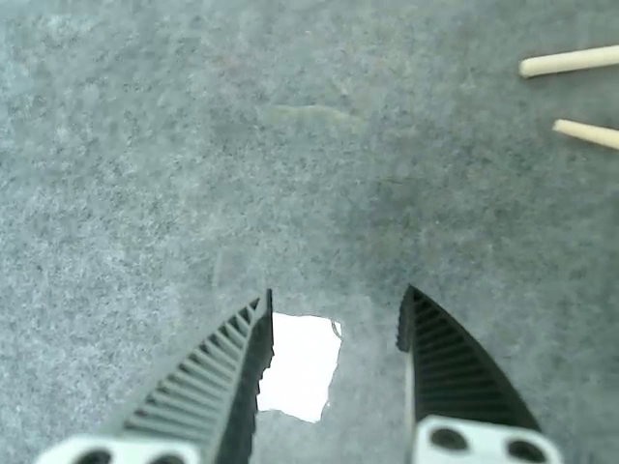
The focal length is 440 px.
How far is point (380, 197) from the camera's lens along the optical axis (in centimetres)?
16.3

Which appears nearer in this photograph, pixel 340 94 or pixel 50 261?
pixel 340 94

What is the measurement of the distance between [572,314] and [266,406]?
0.119 m

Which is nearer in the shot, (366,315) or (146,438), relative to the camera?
(146,438)

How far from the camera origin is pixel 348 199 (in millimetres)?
165

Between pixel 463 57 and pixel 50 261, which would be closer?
pixel 463 57

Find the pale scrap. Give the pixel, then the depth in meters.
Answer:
(301, 367), 0.173 meters

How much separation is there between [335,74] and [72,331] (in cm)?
15.5

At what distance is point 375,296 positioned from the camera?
0.543 feet

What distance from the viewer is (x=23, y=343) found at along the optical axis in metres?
0.197

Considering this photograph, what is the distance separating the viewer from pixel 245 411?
0.096 meters

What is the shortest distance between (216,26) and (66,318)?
0.456 feet

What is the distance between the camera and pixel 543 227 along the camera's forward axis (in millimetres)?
153

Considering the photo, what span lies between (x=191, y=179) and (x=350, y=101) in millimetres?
70

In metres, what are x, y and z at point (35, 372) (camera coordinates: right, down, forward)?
(-0.123, 0.063, 0.197)

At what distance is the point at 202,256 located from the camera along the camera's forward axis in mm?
178

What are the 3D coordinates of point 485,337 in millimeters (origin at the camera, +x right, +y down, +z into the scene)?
(64, 38, 159)

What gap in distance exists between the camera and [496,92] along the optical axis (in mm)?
153
